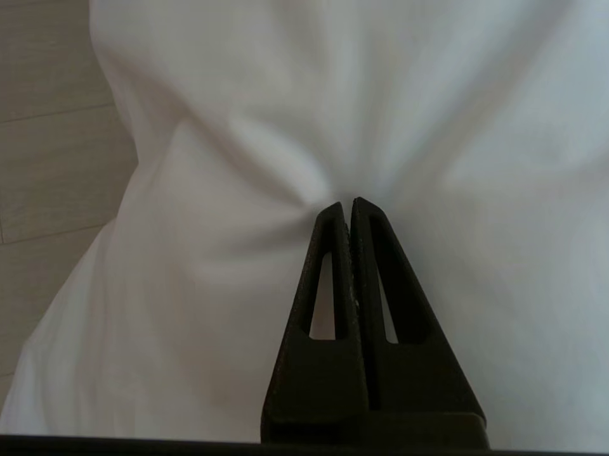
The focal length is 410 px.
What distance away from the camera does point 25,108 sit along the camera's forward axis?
0.662m

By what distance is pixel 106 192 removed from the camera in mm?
655

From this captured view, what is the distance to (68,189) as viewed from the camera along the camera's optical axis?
0.650m

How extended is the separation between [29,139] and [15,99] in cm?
7.0

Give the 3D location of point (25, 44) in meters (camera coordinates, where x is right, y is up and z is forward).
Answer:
(-0.455, 0.300, 0.679)

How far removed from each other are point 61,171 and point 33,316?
0.741 ft

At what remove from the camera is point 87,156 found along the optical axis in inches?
26.02

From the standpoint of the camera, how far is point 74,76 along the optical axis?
678 mm

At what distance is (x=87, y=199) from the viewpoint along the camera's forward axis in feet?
2.133

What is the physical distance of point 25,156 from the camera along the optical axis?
65.1 cm

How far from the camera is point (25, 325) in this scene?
614 mm

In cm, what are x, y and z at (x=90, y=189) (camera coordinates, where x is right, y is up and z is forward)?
(-33.6, 6.0, 65.3)

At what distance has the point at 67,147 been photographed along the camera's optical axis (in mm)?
660

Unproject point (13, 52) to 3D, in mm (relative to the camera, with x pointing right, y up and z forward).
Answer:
(-471, 285, 675)
